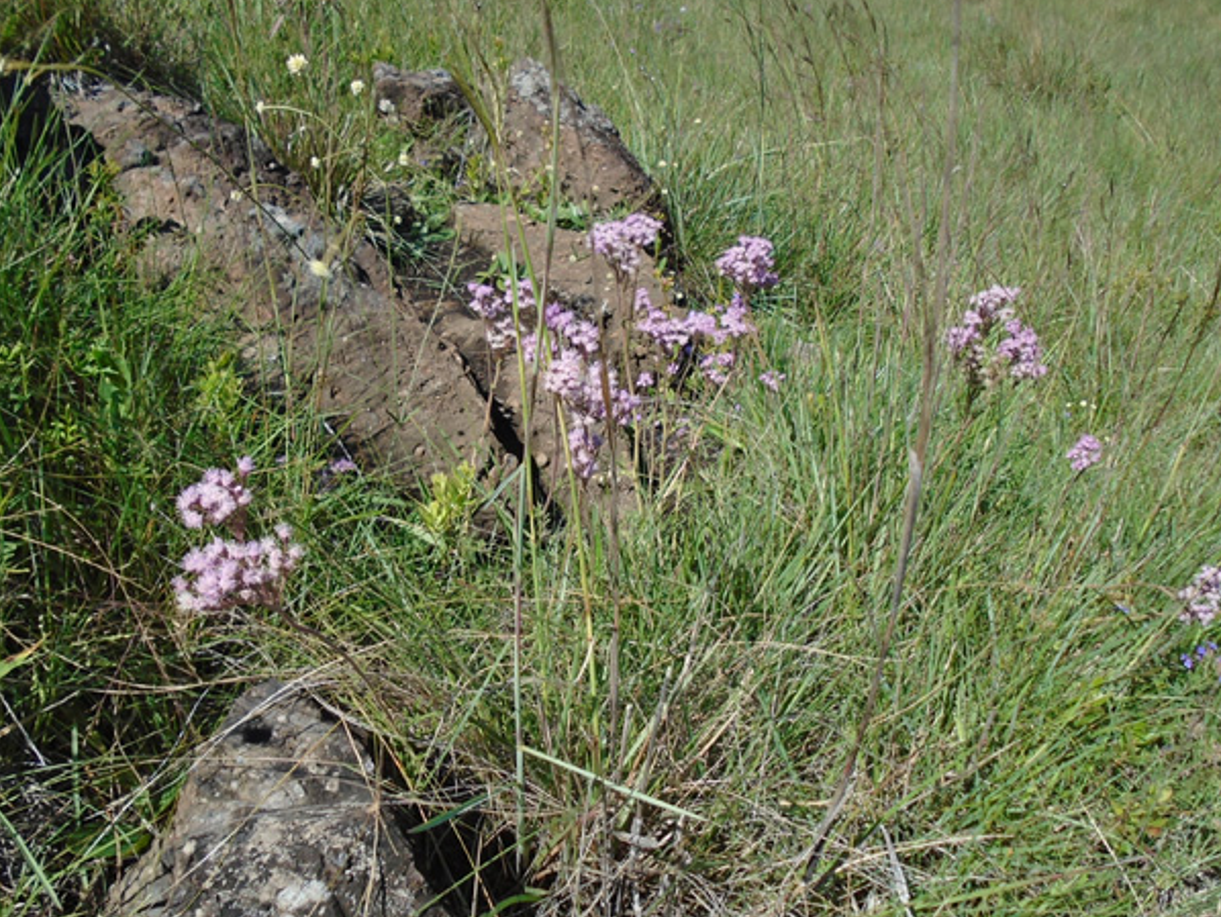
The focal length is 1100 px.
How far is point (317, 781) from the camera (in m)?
0.72
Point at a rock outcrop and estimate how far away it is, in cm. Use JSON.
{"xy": [288, 278], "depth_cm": 113.2}
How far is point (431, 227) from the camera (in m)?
1.40
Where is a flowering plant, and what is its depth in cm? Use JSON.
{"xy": [231, 554], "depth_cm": 69.6}
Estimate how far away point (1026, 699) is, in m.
0.86
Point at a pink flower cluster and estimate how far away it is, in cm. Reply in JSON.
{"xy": [582, 335], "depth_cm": 93.9}
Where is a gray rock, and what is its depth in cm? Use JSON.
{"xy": [282, 875], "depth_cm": 67.7}
